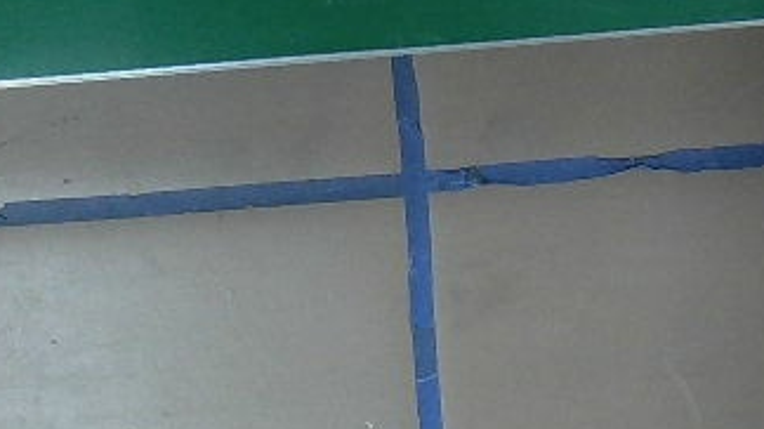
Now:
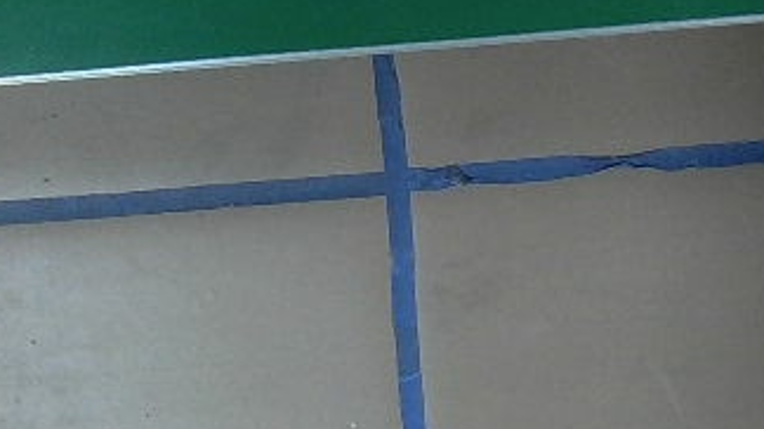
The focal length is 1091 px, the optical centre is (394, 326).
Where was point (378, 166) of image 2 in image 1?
[396, 167]
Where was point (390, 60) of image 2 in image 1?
[408, 62]
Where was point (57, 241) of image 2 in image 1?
[77, 242]
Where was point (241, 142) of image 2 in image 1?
[260, 143]
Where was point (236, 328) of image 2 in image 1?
[254, 329]
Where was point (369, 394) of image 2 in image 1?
[386, 395]
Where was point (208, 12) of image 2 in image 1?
[229, 14]
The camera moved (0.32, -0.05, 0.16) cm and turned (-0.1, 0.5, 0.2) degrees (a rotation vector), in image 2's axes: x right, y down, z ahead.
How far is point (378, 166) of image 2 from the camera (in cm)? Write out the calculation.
Same point in image 1: (396, 167)
Lens distortion: small
Corrected for the turn = (396, 167) rotated by (0.1, -0.5, -0.2) degrees = (386, 165)
Disparity in x = 386 - 378 = 8 px, too small to triangulate
Depth ≈ 46.2 cm
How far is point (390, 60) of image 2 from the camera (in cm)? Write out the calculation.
Same point in image 1: (408, 62)
Lens distortion: small
Corrected for the turn = (408, 62) rotated by (0.1, -0.5, -0.2) degrees = (398, 60)
Disparity in x = 398 - 390 = 8 px, too small to triangulate
Depth ≈ 45.4 cm
